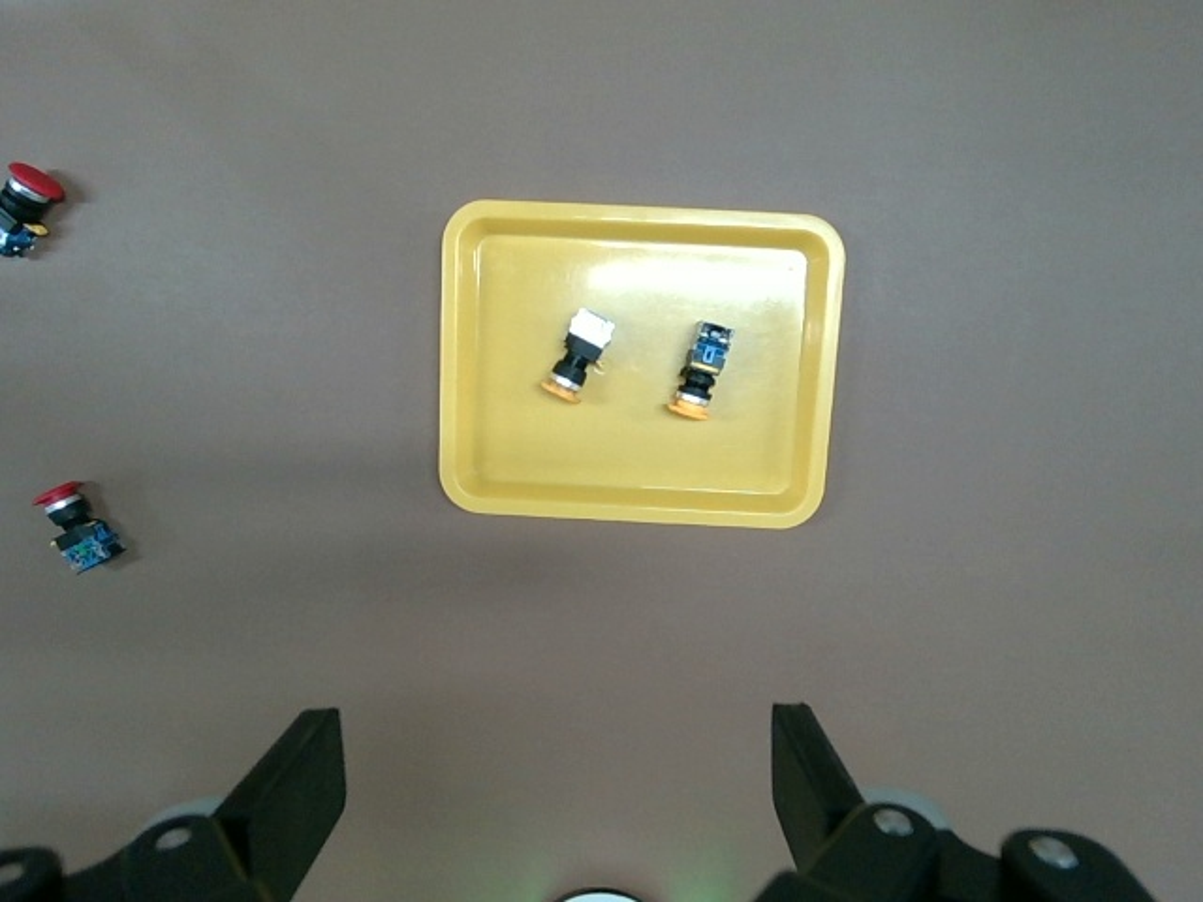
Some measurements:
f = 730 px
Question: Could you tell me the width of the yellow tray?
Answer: The span of the yellow tray from edge to edge is 332 mm.

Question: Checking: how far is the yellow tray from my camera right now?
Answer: The camera sees the yellow tray at a depth of 631 mm.

